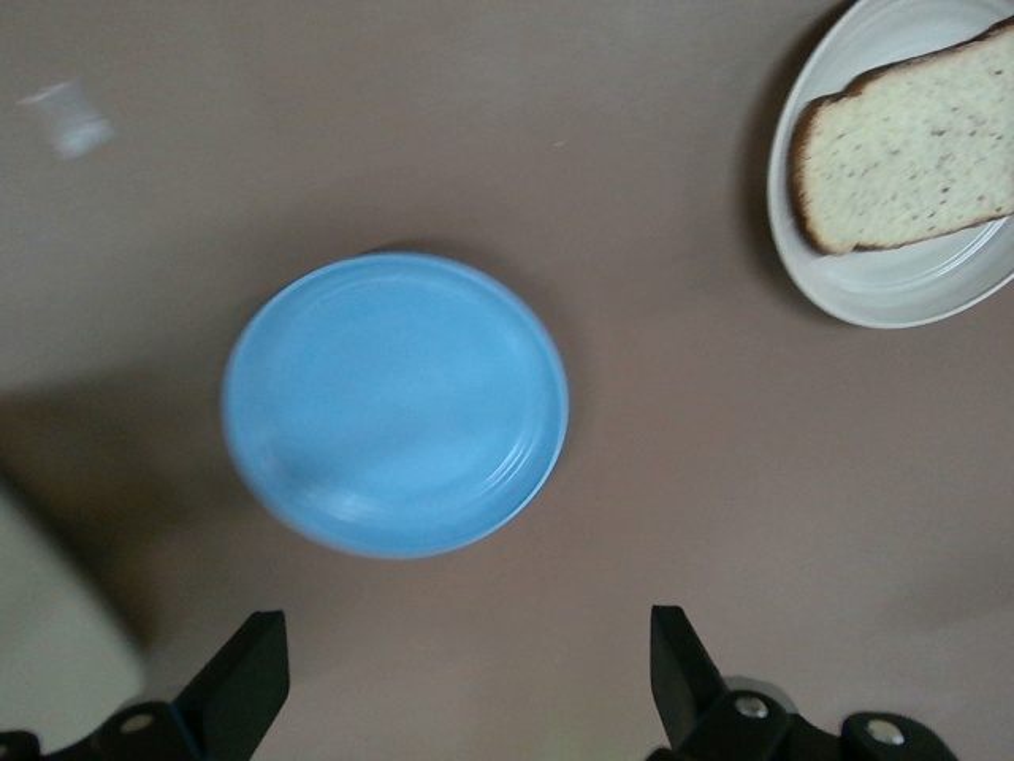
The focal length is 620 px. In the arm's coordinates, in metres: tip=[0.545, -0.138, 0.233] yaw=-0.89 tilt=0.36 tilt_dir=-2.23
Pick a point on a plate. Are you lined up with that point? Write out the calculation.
Plate: at (396, 387)
Going straight down, the gripper lands at: (460, 335)
Error right in the picture ≈ -0.040 m
Error up in the picture ≈ -0.032 m
Picture right, in the arm's axes = (cos(yaw), sin(yaw)) = (cos(-0.89), sin(-0.89)) = (0.629, -0.777)
Picture up, in the arm's axes = (-sin(yaw), cos(yaw)) = (0.777, 0.629)
Move = error right × picture right + error up × picture up = -0.040 × (0.629, -0.777) + (-0.032) × (0.777, 0.629) = (-0.050, 0.011) m
New position = tip + move = (0.545, -0.138) + (-0.050, 0.011) = (0.495, -0.127) m
Length of the move = √((-0.050)² + 0.011²) = 0.051 m
Lined up (within 0.02 m)? 0.051 ≥ 0.02, so no
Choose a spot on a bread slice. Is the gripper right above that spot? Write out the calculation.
Bread slice: at (903, 157)
Going straight down, the gripper lands at: (460, 335)
Error right in the picture ≈ 0.255 m
Error up in the picture ≈ 0.093 m
Picture right, in the arm's axes = (cos(yaw), sin(yaw)) = (cos(-0.89), sin(-0.89)) = (0.629, -0.777)
Picture up, in the arm's axes = (-sin(yaw), cos(yaw)) = (0.777, 0.629)
Move = error right × picture right + error up × picture up = 0.255 × (0.629, -0.777) + 0.093 × (0.777, 0.629) = (0.233, -0.140) m
New position = tip + move = (0.545, -0.138) + (0.233, -0.140) = (0.778, -0.278) m
Length of the move = √(0.233² + (-0.140)²) = 0.272 m
Lined up (within 0.02 m)? 0.272 ≥ 0.02, so no
